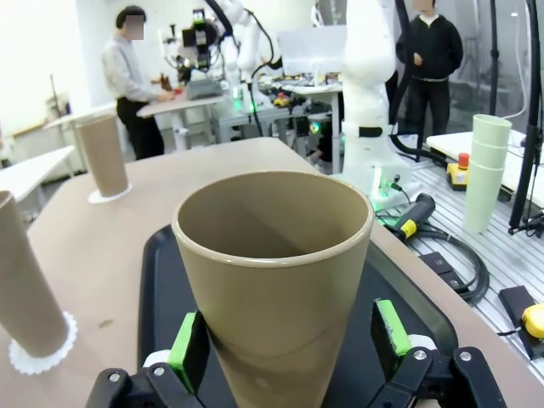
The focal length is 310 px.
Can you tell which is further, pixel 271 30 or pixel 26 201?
pixel 271 30

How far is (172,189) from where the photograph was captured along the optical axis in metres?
0.562

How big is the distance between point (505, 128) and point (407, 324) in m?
0.499

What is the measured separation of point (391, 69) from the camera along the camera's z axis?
578 millimetres

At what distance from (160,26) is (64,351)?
4.654 m

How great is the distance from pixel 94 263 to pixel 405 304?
1.289ft

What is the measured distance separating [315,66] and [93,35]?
2.712m

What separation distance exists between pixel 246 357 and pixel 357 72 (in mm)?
644

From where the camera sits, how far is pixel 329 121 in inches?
102.43

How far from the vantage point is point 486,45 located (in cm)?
221.2

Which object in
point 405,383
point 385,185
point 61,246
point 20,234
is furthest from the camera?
point 385,185

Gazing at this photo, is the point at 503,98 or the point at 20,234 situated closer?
the point at 20,234

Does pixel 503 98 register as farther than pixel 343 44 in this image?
Yes

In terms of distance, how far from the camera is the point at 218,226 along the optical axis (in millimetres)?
145

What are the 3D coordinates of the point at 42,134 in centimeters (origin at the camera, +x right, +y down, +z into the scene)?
(-270.5, -100.1, 269.5)

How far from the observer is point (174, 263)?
0.357 m

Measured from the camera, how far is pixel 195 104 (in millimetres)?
1773

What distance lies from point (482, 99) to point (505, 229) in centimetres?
305.7

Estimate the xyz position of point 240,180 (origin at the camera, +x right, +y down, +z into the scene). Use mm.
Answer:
(-18, -19, 142)

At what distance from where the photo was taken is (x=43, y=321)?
0.737 feet

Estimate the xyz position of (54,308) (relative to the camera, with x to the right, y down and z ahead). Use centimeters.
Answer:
(-22.9, 8.9, 24.8)

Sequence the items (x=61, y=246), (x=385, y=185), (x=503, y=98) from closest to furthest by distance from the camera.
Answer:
(x=61, y=246) < (x=385, y=185) < (x=503, y=98)

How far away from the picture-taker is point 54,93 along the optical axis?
2676 millimetres
